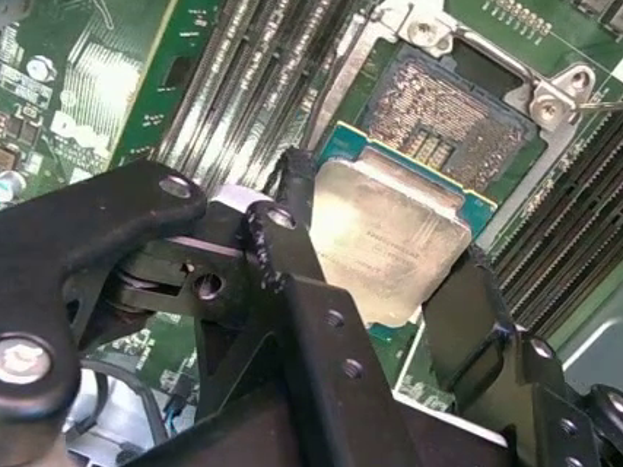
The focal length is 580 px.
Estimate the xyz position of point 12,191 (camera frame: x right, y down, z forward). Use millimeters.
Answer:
(-102, -14, 204)

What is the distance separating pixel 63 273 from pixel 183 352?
17.0 cm

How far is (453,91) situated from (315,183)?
0.069 metres

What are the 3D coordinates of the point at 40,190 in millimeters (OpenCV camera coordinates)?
(-96, -15, 211)

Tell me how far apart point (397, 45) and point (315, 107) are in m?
0.032

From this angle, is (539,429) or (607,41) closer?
(539,429)

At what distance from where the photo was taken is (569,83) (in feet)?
0.583

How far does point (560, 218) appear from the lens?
0.648ft

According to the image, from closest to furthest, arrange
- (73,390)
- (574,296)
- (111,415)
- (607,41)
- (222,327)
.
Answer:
(73,390), (222,327), (607,41), (574,296), (111,415)

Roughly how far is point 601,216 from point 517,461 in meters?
0.137

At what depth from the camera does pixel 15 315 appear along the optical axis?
65 millimetres

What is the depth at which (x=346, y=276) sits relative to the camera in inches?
5.90

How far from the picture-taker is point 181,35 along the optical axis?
16.1 cm

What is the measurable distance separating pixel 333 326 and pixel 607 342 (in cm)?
16.3

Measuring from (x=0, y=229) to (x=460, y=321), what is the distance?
0.320 ft

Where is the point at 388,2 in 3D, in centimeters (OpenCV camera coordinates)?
(2.3, -6.8, 17.3)

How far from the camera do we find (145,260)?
3.93 inches

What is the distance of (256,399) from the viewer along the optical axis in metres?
0.075

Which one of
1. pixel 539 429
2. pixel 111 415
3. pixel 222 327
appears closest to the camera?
pixel 539 429

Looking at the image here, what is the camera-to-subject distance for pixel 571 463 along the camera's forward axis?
0.081 m

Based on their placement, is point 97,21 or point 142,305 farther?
point 97,21

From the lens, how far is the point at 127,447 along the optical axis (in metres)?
0.281

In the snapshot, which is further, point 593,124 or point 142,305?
point 593,124
